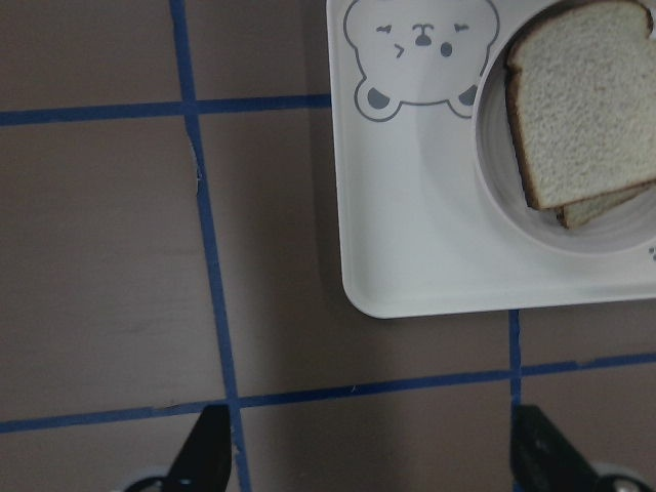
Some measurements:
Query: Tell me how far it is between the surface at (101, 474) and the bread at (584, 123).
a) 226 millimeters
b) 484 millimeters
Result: b)
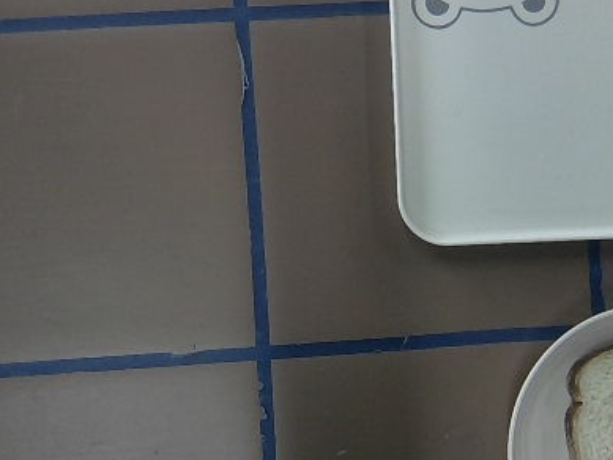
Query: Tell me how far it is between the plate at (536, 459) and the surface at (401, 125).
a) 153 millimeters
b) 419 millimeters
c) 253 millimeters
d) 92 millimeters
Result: c)
